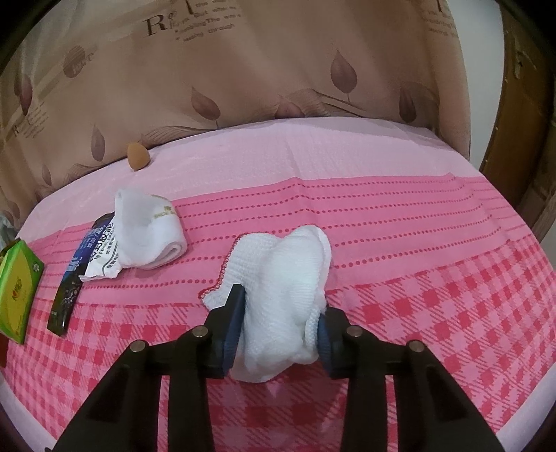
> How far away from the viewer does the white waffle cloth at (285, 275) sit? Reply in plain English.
Measured from the camera, the white waffle cloth at (285, 275) is 94 mm away.
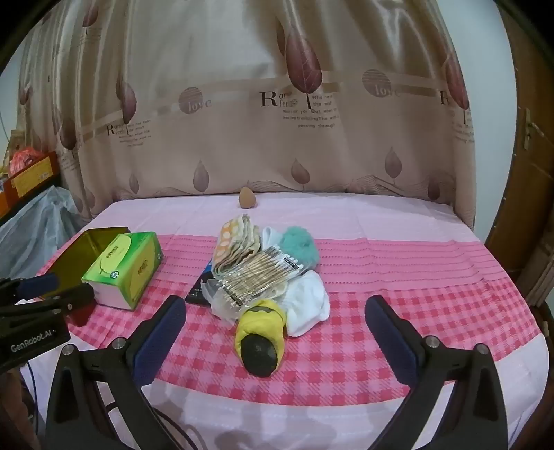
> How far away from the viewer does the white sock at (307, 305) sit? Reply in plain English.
Measured from the camera, the white sock at (307, 305) is 232 mm away.
